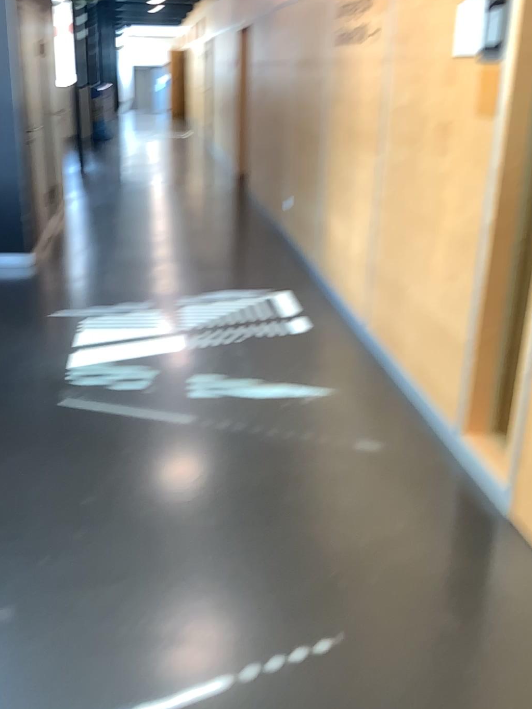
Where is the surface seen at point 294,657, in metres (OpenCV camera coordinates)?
(0.08, 0.83, 2.25)

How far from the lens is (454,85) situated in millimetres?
3738

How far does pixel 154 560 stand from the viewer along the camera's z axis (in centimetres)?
269

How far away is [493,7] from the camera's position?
3229 mm

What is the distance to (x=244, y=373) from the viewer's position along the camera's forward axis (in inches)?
171

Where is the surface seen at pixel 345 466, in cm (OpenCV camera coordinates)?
(32, 45, 335)

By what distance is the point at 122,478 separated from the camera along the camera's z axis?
10.4 ft

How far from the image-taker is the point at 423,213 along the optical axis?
13.2 feet

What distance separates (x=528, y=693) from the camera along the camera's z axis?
2169 millimetres

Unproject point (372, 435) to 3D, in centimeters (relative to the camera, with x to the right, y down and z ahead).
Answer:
(47, 36, 365)

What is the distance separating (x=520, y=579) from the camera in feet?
8.78

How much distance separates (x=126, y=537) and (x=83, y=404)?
1.17m

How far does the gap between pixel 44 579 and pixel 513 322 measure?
2068mm

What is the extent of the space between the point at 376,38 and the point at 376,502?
277 centimetres

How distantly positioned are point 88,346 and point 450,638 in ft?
9.61

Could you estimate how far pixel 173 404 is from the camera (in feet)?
12.7
